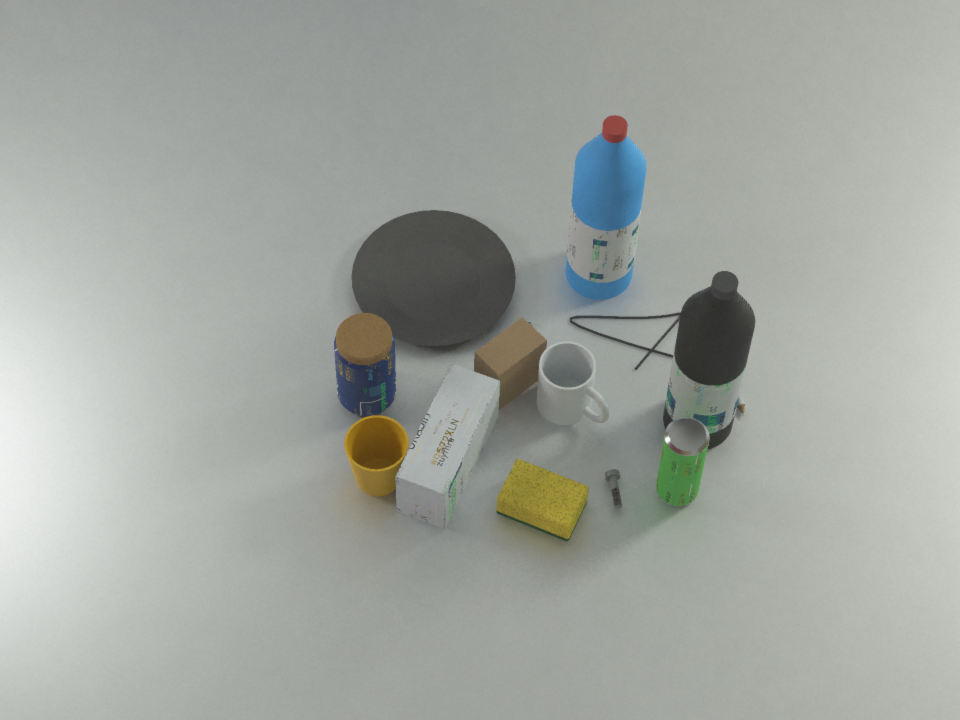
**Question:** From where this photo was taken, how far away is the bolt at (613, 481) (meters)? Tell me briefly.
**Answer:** Roughly 2.72 m from the viewpoint.

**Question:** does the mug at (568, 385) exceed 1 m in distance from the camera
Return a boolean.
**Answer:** True

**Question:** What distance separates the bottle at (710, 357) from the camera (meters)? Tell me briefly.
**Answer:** 2.58 m, roughly.

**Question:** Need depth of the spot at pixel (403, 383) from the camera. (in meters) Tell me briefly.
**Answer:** Somewhere near 2.81 m.

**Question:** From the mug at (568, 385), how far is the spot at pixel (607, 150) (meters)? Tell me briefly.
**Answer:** Close to 0.32 m.

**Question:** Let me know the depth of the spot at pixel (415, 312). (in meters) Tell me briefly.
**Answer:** The spot at pixel (415, 312) sits about 2.86 m away.

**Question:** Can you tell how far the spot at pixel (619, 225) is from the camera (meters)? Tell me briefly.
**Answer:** Roughly 2.74 m from the viewpoint.

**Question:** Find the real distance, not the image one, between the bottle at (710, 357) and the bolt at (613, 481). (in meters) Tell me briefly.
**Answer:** The distance is about 0.23 m.

